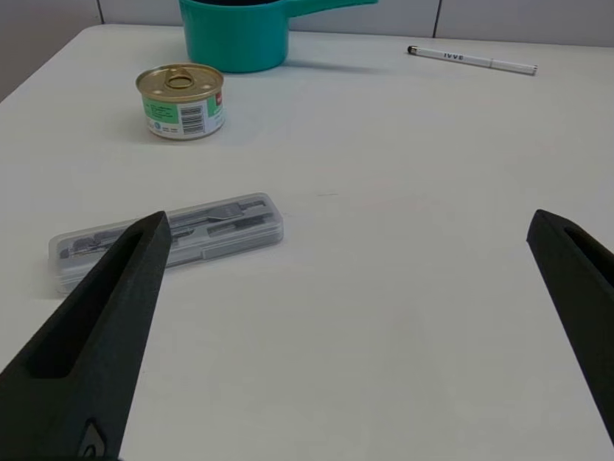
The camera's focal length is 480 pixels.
[request] What's the camera's distance to pixel (409, 31)?
[reply] 0.602 meters
[request] What distance is pixel (285, 1) from the camera at?
[reply] 0.475 meters
[request] What's the spatial distance between pixel (409, 31) and pixel (534, 13)?
[reply] 0.153 meters
[request] distance camera pixel (558, 59)
[reply] 0.567 meters
[request] Which is the far one, pixel (534, 13) or pixel (612, 190)?
[reply] pixel (534, 13)
[request] Length of the straight line joining pixel (558, 59) and pixel (612, 190)?
[reply] 0.288 meters
[request] Quick one: depth of pixel (121, 406)?
[reply] 0.084 meters
